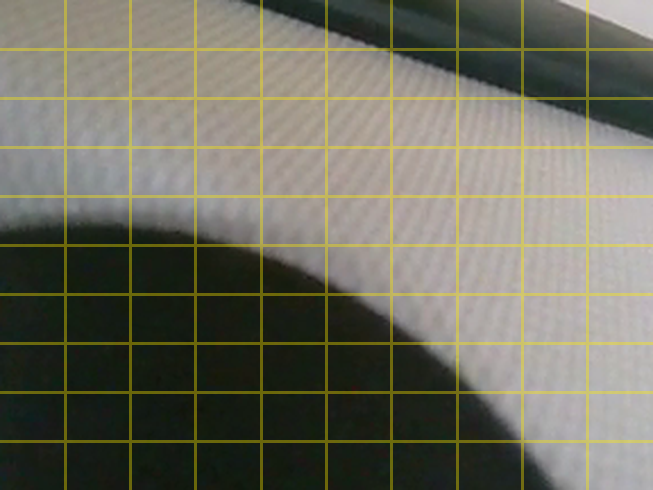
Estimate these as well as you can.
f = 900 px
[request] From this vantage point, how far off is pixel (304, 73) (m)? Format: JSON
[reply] {"value_m": 0.061}
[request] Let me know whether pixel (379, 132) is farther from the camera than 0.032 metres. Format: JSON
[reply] {"value": true}
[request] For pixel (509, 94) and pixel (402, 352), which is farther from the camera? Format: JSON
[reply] {"value": "pixel (509, 94)"}
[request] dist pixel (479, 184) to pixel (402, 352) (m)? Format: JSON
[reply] {"value_m": 0.017}
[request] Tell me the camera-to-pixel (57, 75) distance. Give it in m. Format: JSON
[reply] {"value_m": 0.053}
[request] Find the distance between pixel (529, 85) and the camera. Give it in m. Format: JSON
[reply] {"value_m": 0.073}
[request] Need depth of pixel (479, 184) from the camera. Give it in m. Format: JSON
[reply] {"value_m": 0.062}
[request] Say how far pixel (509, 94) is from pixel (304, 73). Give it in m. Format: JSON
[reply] {"value_m": 0.020}
